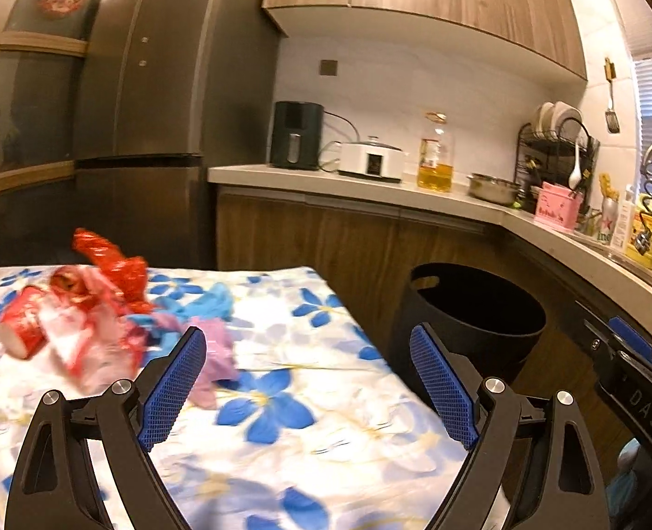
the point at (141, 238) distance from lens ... 0.86 m
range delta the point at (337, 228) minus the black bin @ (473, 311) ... 0.42 m
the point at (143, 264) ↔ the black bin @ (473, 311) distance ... 0.53 m
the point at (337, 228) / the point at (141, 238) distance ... 0.70 m
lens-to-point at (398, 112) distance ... 1.21 m
